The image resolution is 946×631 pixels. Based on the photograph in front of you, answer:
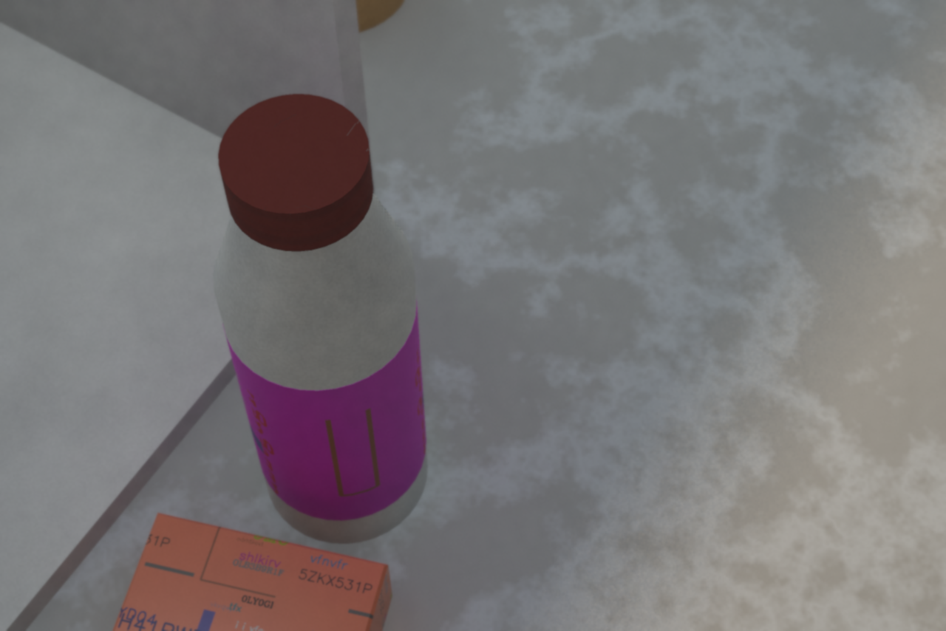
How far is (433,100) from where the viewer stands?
1.632 feet

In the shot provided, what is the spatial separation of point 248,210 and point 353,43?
11.8 cm

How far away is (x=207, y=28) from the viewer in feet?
1.421

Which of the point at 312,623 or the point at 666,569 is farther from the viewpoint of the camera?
the point at 666,569

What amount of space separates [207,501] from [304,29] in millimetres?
129

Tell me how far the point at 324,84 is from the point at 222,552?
127 mm

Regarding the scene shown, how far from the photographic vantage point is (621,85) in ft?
1.641

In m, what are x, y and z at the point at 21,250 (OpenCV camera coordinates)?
(-0.132, -0.019, 0.456)

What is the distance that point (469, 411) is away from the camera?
0.437 m

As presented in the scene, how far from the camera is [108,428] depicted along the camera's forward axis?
425mm

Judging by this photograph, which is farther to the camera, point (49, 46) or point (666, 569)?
point (49, 46)

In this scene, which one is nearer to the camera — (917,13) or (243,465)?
(243,465)

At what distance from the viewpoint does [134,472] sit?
1.371ft

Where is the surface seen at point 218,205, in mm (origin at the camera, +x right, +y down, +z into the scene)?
(-76, -33, 465)

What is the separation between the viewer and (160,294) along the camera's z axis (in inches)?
17.64

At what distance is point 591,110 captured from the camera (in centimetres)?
49.5

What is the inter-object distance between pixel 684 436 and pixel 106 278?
172 mm
